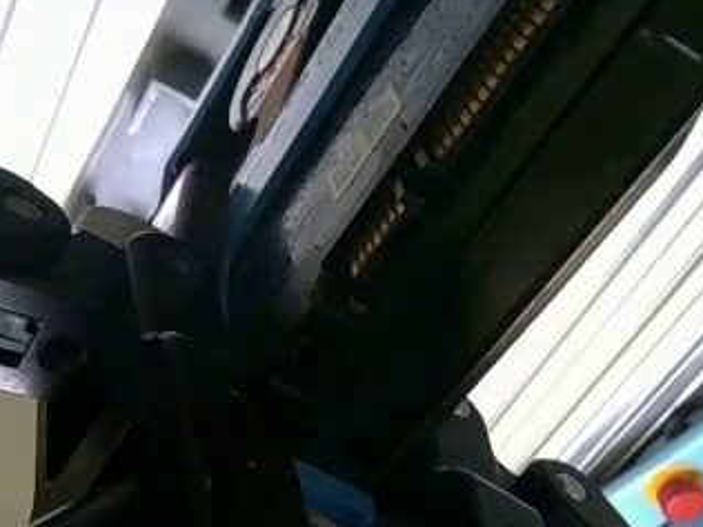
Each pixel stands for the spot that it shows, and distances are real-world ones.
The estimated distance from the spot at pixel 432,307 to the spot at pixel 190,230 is 5.0cm.
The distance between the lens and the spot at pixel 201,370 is 9.5cm.
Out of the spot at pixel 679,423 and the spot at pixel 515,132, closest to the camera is the spot at pixel 515,132.
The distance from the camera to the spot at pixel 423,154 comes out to 10.4cm.
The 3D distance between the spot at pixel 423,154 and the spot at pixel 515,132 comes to 1.1cm.
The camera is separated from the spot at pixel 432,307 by 10.7cm.
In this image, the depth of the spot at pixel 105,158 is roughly 47.7cm.
